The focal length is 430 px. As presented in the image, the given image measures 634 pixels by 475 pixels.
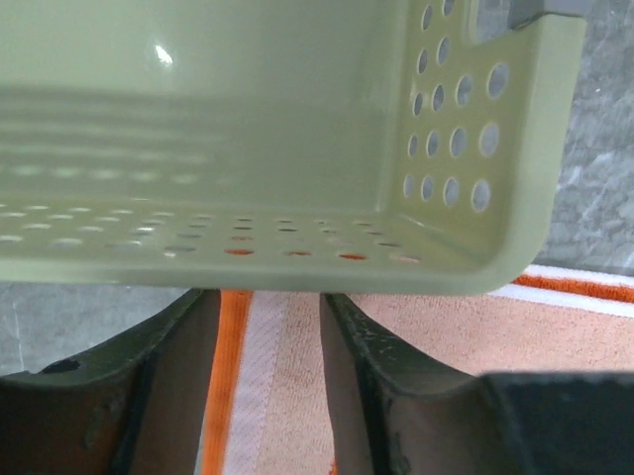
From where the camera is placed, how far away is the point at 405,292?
0.332 ft

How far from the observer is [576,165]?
193 millimetres

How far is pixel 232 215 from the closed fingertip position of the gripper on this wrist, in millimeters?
34

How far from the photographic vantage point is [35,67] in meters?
0.156

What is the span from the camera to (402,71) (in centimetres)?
17.5

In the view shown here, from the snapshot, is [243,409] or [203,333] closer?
[203,333]

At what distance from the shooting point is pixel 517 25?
10.4 centimetres

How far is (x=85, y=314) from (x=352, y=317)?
0.128 m

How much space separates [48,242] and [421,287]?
93 mm

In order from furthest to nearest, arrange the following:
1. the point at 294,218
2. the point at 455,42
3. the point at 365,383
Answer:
the point at 294,218 > the point at 455,42 > the point at 365,383

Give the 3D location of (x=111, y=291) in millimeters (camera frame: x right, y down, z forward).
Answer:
(-87, 23, 175)

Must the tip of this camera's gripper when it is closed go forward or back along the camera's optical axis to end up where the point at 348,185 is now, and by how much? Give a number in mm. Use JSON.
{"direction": "forward", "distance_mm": 33}

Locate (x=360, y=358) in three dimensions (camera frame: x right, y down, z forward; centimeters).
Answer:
(0.8, 2.3, 8.2)

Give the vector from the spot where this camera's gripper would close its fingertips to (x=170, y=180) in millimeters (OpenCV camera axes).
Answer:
(-43, -42, 22)

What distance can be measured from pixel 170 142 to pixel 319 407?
13.4cm

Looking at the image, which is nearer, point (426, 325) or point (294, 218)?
point (294, 218)

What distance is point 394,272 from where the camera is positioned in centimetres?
9.9

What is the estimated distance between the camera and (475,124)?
11.8cm

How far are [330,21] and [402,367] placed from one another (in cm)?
14.1

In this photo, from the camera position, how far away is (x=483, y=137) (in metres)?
0.113

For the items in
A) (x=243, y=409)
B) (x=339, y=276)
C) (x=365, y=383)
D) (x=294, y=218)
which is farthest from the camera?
(x=243, y=409)

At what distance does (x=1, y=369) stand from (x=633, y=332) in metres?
0.285

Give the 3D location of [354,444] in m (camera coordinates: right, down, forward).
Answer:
(0.006, 0.036, 0.074)

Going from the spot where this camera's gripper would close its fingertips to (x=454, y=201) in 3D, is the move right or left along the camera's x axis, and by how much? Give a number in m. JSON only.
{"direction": "right", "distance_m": 0.057}

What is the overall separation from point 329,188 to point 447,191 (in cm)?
5.9

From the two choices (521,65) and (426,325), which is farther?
(426,325)

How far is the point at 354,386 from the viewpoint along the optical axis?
0.076 m
